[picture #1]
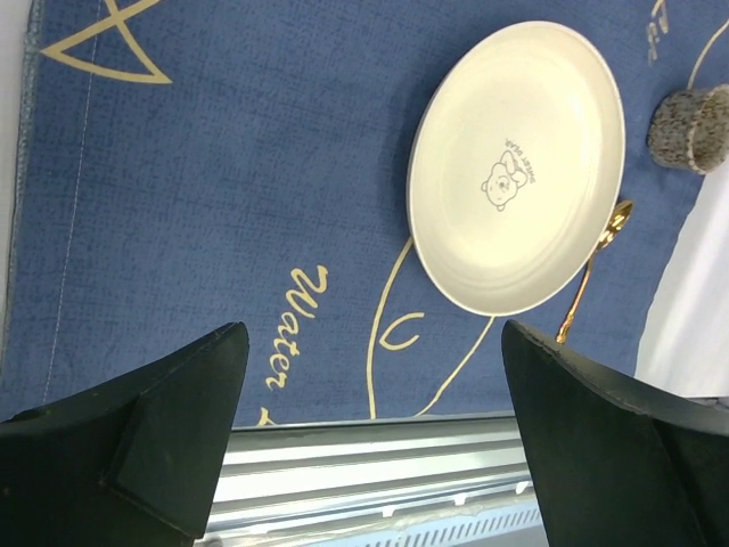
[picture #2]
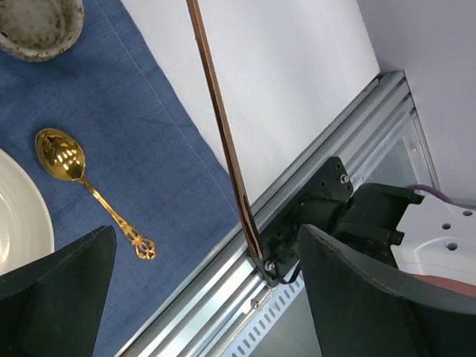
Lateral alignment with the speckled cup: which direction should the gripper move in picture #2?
left

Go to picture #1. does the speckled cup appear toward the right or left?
right

